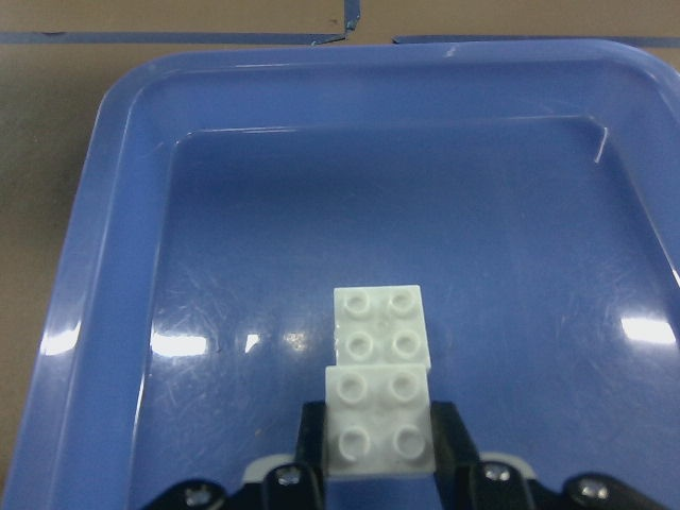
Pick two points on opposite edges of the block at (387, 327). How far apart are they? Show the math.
True span ≈ 3.1 cm
Edge pixels: (334, 329), (424, 327)
Span in pixels = sqrt((424 - 334)^2 + (329 - 327)^2) = 90 px
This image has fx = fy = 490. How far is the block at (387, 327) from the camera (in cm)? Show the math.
Distance = focal length * true span / span in pixels = 490 * 3.1 / 90 = 16.9 cm
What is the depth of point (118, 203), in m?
0.195
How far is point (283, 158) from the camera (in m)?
0.239
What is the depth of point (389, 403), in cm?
14.8
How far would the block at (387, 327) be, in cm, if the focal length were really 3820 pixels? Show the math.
Distance = focal length * true span / span in pixels = 3820 * 3.1 / 90 = 131.6 cm
